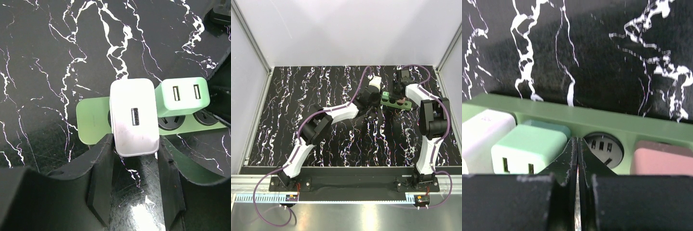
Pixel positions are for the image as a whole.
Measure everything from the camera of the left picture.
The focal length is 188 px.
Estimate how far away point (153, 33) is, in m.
0.255
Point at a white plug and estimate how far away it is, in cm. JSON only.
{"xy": [134, 118], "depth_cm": 13.1}
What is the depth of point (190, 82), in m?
0.151
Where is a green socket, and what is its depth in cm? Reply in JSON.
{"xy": [93, 123], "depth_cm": 18.4}
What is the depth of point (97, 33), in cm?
24.2
